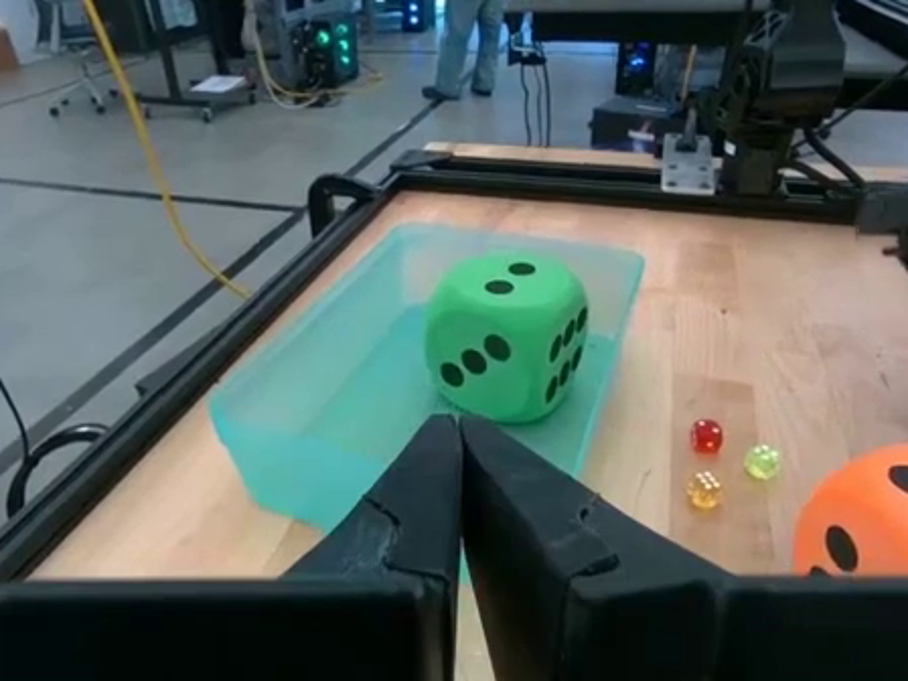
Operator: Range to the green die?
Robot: The camera is 37.2 cm from the green die.
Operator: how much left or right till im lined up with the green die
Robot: 5.3 cm right to line up with the green die.
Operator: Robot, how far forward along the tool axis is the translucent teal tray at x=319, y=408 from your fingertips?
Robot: I'd say 28.0 cm.
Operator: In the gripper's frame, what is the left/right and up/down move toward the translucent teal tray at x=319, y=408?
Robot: The sideways and vertical offset from the gripper's axis to the translucent teal tray at x=319, y=408 is 5.9 cm left and 13.9 cm down.
